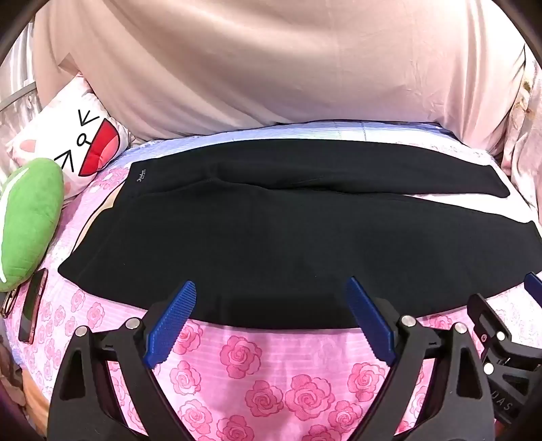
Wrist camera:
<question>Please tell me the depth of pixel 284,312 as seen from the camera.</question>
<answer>~6.5 inches</answer>
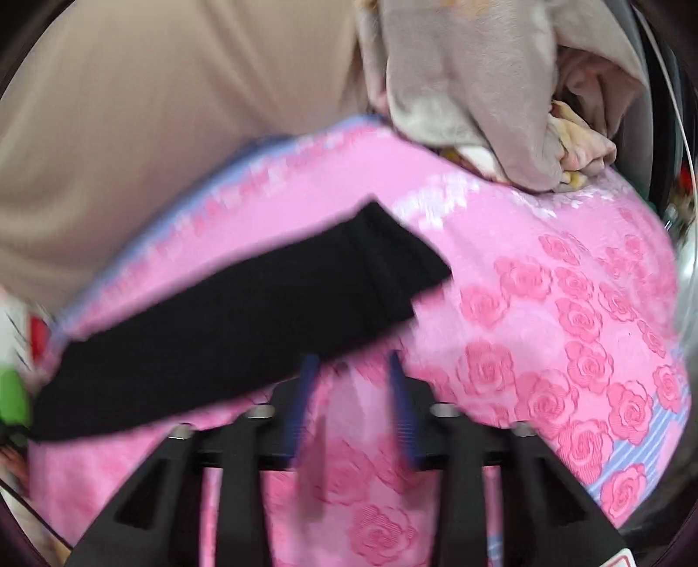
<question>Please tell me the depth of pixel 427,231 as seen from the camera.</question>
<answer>~7.9 inches</answer>
